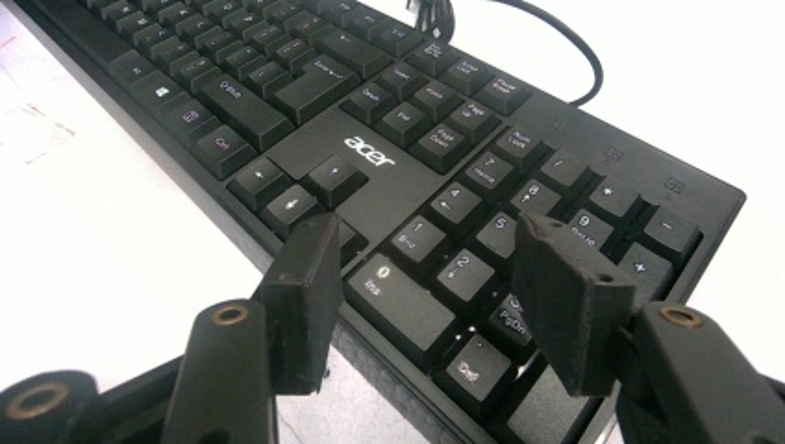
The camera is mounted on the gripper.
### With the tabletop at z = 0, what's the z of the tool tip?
About 33 millimetres

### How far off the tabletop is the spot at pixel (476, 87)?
About 21 millimetres

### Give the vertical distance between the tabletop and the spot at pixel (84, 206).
About 0 millimetres

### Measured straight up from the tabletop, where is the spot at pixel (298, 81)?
About 22 millimetres

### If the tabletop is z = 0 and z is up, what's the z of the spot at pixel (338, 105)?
About 18 millimetres

